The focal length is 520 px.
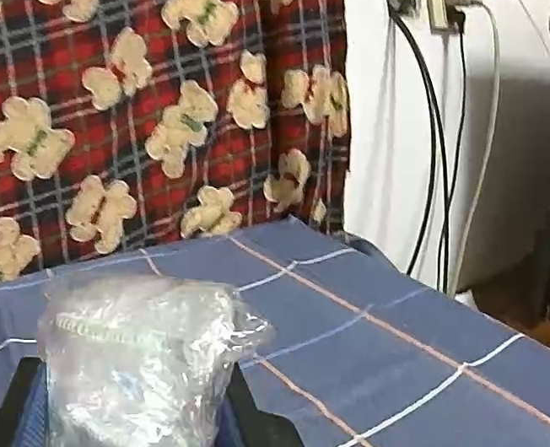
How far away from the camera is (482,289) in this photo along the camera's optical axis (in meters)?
0.877

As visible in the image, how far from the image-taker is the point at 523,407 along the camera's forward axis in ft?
0.880

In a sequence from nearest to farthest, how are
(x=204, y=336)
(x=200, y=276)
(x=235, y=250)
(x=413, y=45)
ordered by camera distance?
(x=204, y=336) → (x=200, y=276) → (x=235, y=250) → (x=413, y=45)

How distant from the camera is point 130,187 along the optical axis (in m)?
0.464

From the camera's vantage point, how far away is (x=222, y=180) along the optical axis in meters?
0.522

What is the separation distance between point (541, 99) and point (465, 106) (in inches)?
9.15

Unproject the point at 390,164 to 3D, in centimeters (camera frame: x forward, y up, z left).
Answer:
(68.0, 7.8, -15.6)

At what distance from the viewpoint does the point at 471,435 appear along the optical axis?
0.825 feet

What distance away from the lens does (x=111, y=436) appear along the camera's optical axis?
0.344ft

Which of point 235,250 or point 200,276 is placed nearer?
point 200,276

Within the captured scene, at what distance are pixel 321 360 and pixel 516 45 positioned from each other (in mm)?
683

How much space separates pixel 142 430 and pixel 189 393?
0.014 m

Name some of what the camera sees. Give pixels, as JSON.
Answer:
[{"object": "clear plastic bag", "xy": [139, 387]}]

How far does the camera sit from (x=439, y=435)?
0.253m

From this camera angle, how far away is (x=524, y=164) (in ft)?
2.713

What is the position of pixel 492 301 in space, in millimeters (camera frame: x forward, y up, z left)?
(868, -131, -397)

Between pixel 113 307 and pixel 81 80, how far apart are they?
341 millimetres

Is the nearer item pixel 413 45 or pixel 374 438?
pixel 374 438
